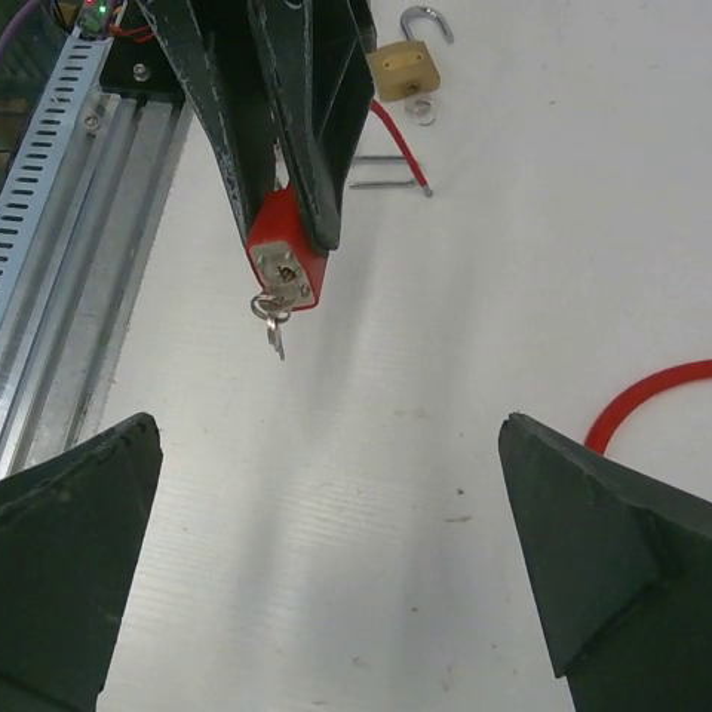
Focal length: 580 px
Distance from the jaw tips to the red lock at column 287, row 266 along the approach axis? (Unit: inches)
approximately 2.6 inches
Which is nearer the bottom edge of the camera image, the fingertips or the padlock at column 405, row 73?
the fingertips
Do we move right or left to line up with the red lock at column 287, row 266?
left
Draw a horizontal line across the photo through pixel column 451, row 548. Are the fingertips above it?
yes
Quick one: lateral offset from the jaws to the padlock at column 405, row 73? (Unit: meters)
right: 0.052 meters
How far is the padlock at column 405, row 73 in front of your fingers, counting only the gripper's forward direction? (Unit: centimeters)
approximately 35.9 centimeters
